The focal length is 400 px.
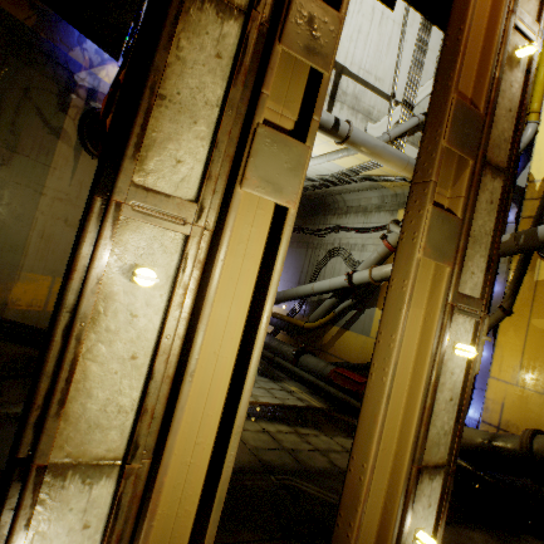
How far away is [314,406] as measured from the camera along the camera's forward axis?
1085 centimetres

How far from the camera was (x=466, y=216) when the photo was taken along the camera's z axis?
3.77 meters

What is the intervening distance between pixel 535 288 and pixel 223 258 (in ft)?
30.5

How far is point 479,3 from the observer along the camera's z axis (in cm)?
384

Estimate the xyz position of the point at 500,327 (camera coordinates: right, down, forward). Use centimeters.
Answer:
(561, 133, 981)

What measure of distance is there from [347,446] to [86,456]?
6.95 metres

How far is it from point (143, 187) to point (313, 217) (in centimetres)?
1634

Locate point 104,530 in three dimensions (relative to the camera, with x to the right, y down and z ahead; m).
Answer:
(-1.00, 1.54, 2.52)

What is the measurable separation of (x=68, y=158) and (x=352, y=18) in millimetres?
7897

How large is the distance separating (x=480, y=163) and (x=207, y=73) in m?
2.74

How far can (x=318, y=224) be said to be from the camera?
1790 cm

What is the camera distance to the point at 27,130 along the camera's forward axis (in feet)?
18.7

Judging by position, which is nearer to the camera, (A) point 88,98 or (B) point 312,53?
(B) point 312,53

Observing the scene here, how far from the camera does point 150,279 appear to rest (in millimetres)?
2325

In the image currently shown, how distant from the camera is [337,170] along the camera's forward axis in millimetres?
13436

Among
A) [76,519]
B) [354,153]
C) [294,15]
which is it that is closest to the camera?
[76,519]

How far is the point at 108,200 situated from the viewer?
232 cm

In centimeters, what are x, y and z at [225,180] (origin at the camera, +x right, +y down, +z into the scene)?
(-31, -63, 269)

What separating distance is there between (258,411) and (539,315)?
22.1 ft

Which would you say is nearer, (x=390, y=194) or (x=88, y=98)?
(x=88, y=98)

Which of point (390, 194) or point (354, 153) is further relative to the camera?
point (390, 194)

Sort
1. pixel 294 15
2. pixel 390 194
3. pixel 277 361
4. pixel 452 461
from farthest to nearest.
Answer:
1. pixel 277 361
2. pixel 390 194
3. pixel 452 461
4. pixel 294 15

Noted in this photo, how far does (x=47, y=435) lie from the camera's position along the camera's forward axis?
227 centimetres
